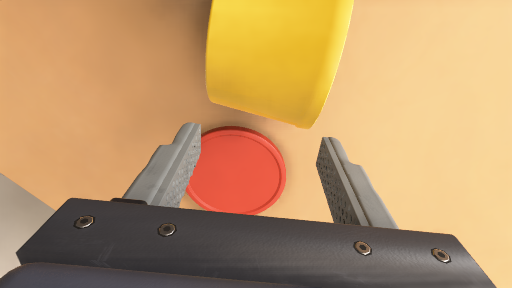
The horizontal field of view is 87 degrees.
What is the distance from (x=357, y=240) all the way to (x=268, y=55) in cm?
9.7

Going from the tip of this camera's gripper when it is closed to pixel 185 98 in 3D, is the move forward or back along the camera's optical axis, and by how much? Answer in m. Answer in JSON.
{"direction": "forward", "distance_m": 0.084}

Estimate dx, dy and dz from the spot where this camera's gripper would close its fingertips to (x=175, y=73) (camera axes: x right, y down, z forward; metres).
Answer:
(-0.073, -0.062, 0.073)

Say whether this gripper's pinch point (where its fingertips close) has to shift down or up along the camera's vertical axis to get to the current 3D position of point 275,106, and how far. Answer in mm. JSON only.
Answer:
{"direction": "up", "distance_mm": 22}

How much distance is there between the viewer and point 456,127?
0.831ft

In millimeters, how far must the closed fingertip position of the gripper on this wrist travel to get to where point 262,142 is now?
92

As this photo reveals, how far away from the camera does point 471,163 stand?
0.27m

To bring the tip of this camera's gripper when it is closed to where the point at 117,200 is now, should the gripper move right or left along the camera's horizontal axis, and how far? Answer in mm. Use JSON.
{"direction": "left", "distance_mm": 48}

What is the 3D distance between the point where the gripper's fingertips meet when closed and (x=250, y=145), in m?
0.10

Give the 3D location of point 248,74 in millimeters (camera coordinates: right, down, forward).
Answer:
(-4, -37, 143)

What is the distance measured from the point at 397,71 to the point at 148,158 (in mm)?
248

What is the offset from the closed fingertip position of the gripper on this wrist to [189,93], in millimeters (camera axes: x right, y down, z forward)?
(-63, -46, 81)

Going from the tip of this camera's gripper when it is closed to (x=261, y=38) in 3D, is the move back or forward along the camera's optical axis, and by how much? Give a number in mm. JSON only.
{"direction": "back", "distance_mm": 31}

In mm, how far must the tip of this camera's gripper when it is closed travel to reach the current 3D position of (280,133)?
100

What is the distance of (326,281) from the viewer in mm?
61

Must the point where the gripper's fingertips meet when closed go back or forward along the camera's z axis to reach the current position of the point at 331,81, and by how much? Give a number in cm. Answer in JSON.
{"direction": "back", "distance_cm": 2.8}

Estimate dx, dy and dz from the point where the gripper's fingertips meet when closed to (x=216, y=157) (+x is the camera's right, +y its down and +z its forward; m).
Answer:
(-0.041, 0.013, 0.104)

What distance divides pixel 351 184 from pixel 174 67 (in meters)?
0.18

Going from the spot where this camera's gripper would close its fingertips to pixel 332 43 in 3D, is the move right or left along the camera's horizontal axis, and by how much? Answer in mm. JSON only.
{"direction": "right", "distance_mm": 34}

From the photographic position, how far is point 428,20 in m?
0.21
